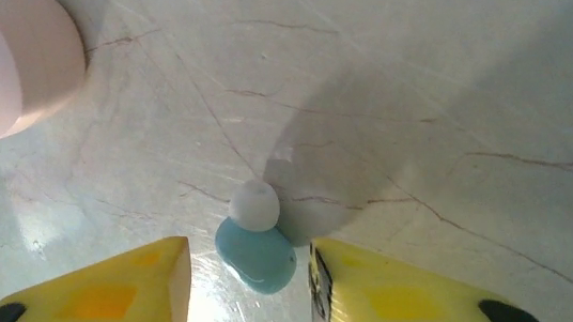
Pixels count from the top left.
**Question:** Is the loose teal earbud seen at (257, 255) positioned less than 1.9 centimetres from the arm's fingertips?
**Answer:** yep

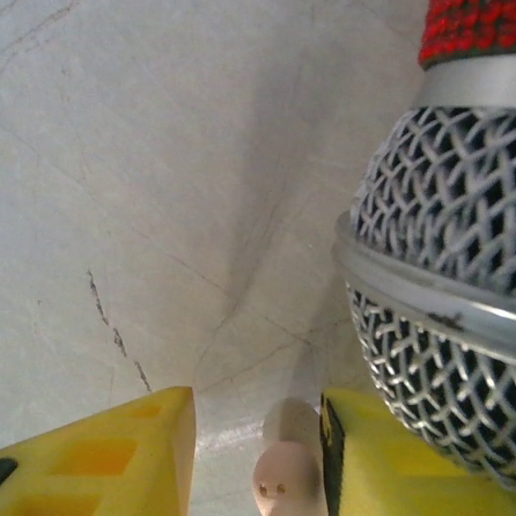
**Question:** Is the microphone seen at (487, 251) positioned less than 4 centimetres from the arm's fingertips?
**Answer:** nope

